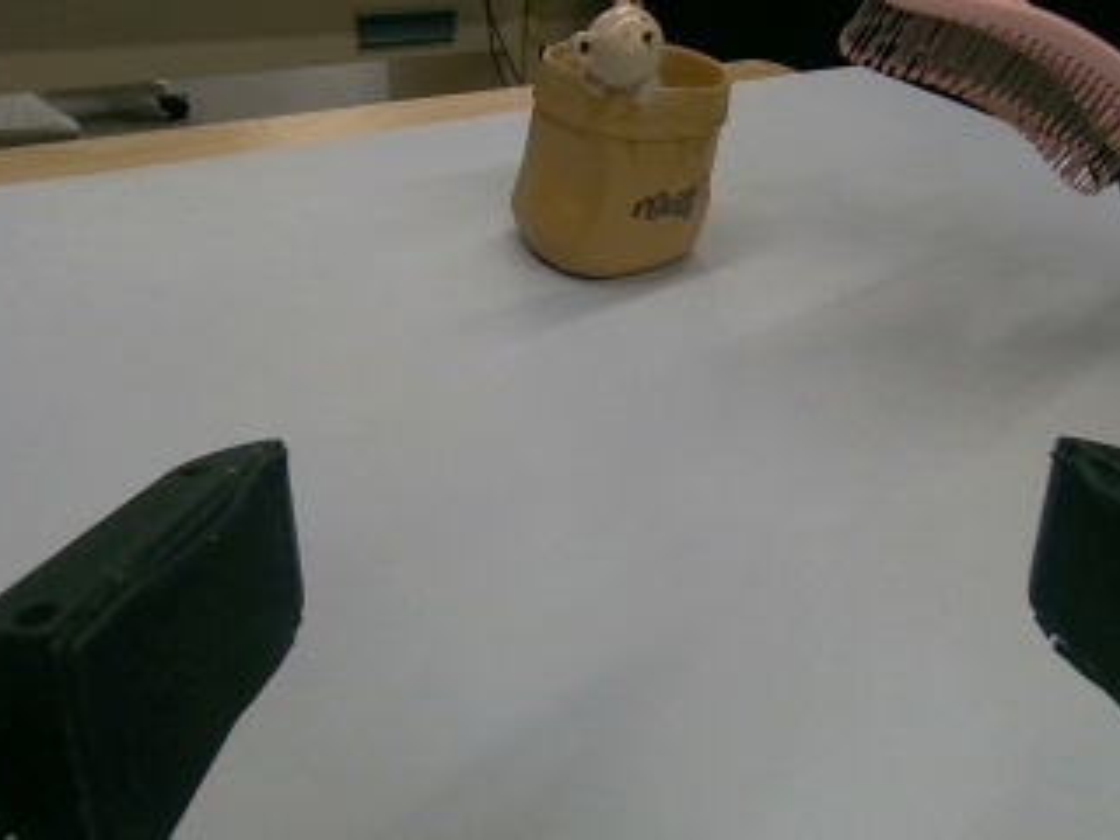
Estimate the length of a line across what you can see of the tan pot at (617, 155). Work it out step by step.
Actual span: about 7.5 cm
Edge pixels: (526, 141), (708, 177)
Span in pixels = sqrt((708 - 526)^2 + (177 - 141)^2) = 186 px
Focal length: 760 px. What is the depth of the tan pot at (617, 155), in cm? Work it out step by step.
Depth = focal length * actual span / span in pixels = 760 * 7.5 / 186 = 30.6 cm
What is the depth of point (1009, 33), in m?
0.230
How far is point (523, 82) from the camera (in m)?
1.677
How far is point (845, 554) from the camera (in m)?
0.218
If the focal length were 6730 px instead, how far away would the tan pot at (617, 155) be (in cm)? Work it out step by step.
Depth = focal length * actual span / span in pixels = 6730 * 7.5 / 186 = 271.4 cm
